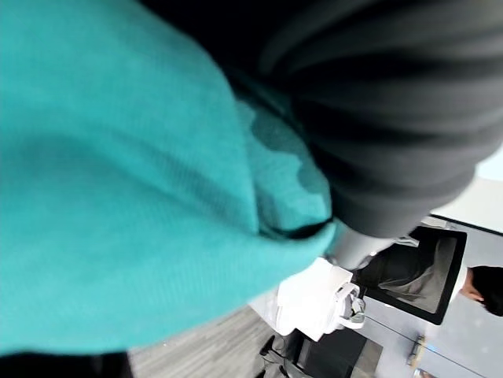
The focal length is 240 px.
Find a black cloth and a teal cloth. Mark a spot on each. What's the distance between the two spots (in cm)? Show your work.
Black cloth: pixel (394, 82), depth ≈ 5.5 cm
Teal cloth: pixel (156, 192), depth ≈ 5.8 cm
Gap across the image ≈ 6.1 cm
Depth gap = 5.8 − 5.5 = 0.3 cm
Straight-line distance = √(gap across the image² + depth gap²) = √(6.1² + 0.3²) = 6.1 cm
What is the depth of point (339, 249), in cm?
12.2
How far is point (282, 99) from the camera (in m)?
0.087
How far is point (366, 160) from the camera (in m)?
0.068
